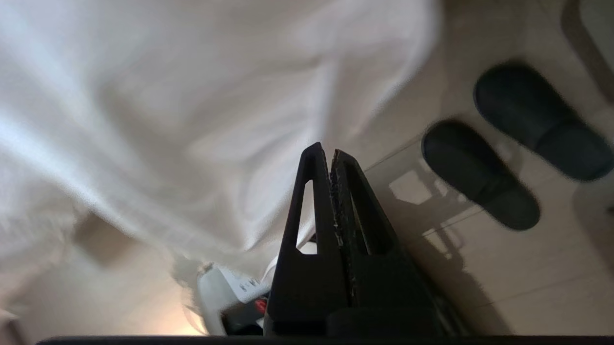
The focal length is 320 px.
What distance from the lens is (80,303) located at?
1406 millimetres

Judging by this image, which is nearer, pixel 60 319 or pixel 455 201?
pixel 455 201

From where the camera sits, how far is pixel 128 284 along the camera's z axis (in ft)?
4.032

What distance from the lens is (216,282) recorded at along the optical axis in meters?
0.714

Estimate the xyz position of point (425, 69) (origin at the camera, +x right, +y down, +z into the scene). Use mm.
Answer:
(245, -213, 648)

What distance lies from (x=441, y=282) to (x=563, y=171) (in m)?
0.351

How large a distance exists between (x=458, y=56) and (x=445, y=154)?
19.7 cm

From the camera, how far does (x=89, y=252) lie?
4.144ft

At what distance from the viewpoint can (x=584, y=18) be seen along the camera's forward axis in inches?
21.55

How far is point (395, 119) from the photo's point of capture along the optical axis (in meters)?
0.695

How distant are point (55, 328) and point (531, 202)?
79.13 inches

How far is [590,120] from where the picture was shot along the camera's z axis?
57.3 centimetres

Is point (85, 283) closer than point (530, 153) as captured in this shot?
No

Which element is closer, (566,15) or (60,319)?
(566,15)

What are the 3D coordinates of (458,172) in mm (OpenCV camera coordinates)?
(313, 1, 648)

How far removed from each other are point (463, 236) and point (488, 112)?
278 mm

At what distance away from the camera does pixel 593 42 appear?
0.550m
